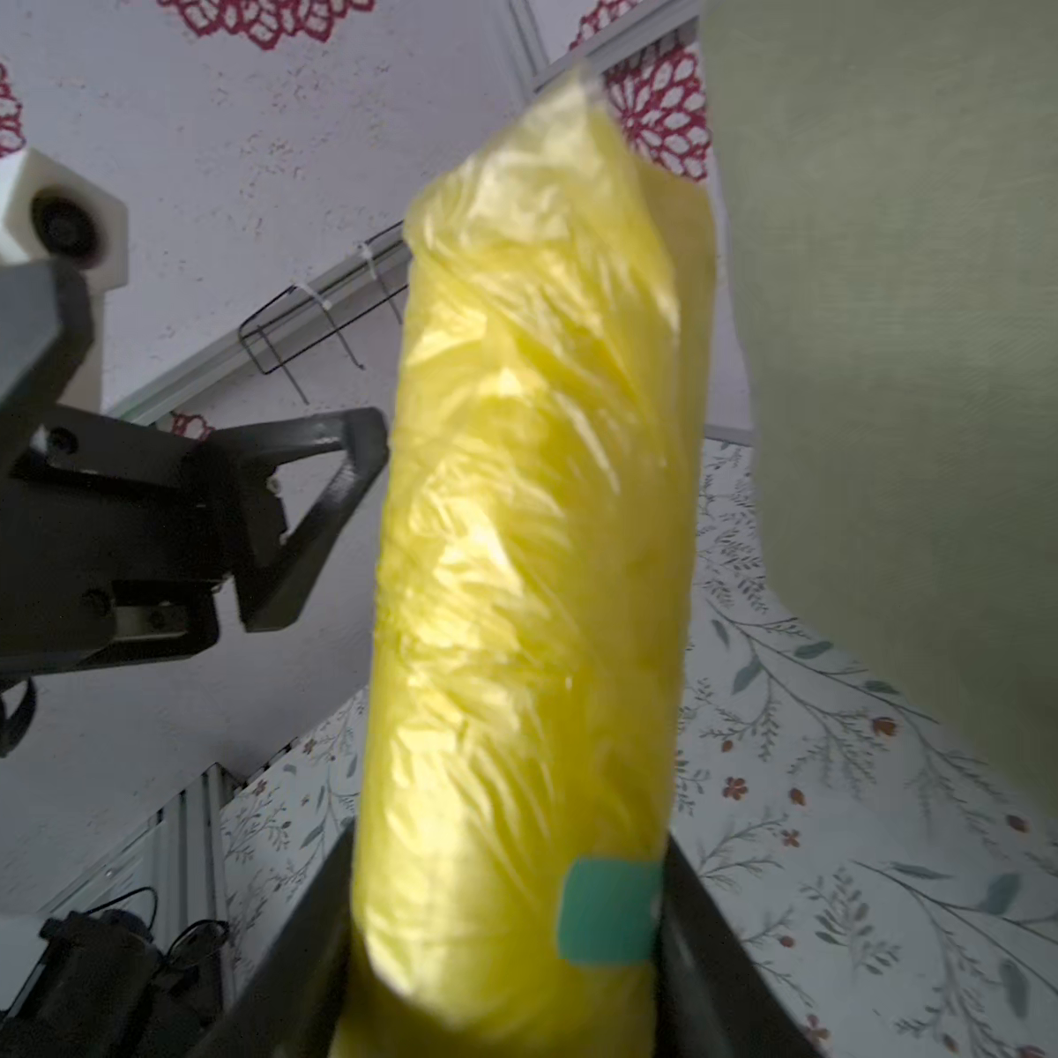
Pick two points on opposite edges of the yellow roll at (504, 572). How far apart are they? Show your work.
Actual size ≈ 4.5 cm
Opposite edges: (380, 562), (688, 588)
Size in the image = √((688 - 380)² + (588 - 562)²) = 309 px
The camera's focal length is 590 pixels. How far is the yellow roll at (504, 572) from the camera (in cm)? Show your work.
Distance = focal length · actual size / size in the image = 590 · 4.5 / 309 = 8.6 cm
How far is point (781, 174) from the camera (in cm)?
29.5
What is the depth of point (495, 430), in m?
0.08
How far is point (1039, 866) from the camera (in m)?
0.31
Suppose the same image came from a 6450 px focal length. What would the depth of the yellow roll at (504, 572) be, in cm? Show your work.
Distance = focal length · actual size / size in the image = 6450 · 4.5 / 309 = 93.9 cm
